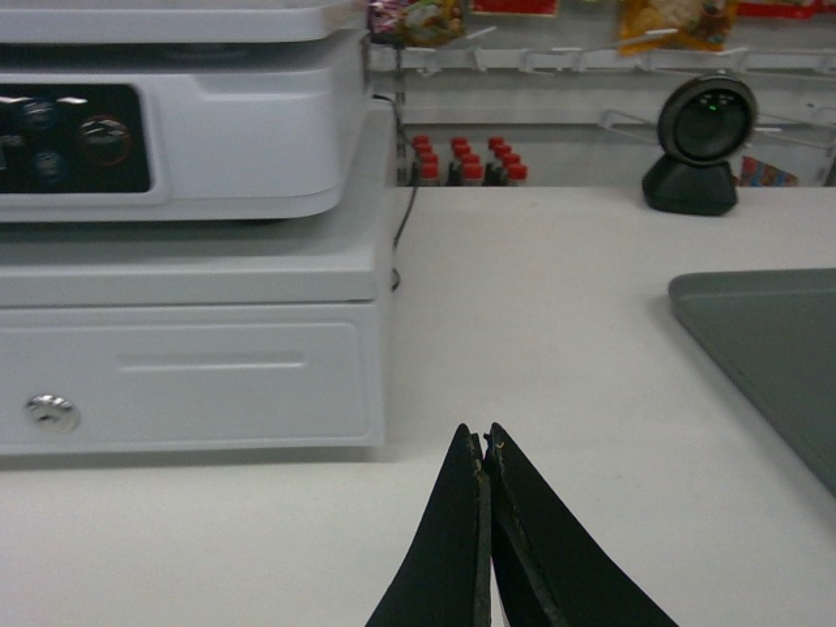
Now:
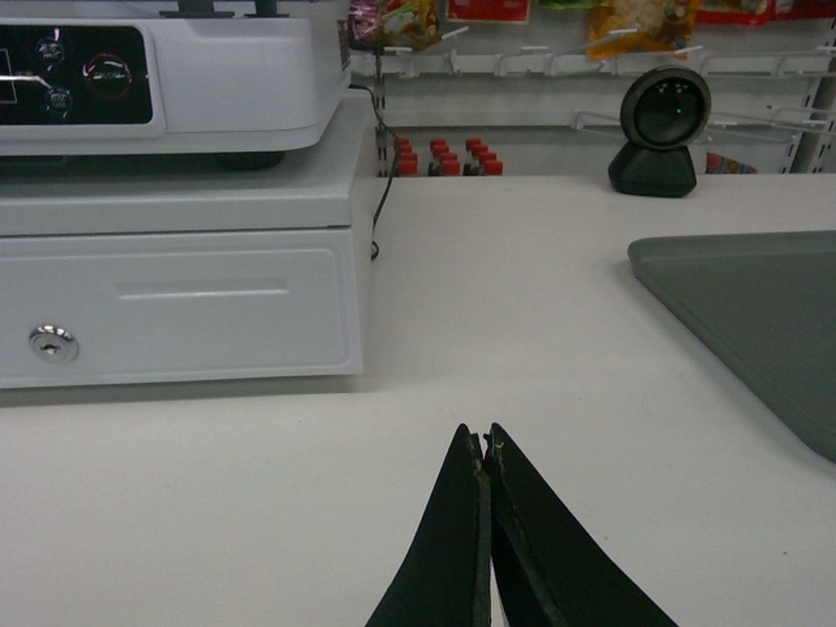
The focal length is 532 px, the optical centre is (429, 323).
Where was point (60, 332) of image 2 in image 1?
[59, 401]
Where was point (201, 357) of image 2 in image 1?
[210, 428]
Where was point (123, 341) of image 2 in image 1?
[125, 412]
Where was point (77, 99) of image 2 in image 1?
[70, 166]
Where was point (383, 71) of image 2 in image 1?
[403, 65]
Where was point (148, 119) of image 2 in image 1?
[148, 186]
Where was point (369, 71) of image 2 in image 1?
[388, 65]
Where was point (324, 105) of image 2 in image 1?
[346, 156]
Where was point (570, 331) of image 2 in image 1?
[606, 385]
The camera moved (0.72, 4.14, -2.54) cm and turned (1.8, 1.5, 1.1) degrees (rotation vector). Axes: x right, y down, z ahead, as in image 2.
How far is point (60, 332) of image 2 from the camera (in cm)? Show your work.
Match in image 1: (59, 401)
Lens distortion: small
Corrected for the turn = (59, 401) rotated by (-1.8, -1.5, -1.1) degrees = (38, 427)
Shift in y = 427 − 332 = 95 px
Pixels from centre = 427 − 323 = 104 px
Depth = (focal length × move down − pixels from centre × move ahead) ÷ shift = (532 × 4.14 − 104 × (-2.54)) ÷ 95 = (2202.48 − (-264.16)) ÷ 95 = 2466.64 ÷ 95 = 26.0 cm
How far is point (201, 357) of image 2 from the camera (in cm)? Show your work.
Match in image 1: (210, 428)
Lens distortion: small
Corrected for the turn = (210, 428) rotated by (-1.8, -1.5, -1.1) degrees = (194, 451)
Shift in y = 451 − 357 = 94 px
Pixels from centre = 451 − 323 = 128 px
Depth = (focal length × move down − pixels from centre × move ahead) ÷ shift = (532 × 4.14 − 128 × (-2.54)) ÷ 94 = (2202.48 − (-325.12)) ÷ 94 = 2527.6 ÷ 94 = 26.9 cm
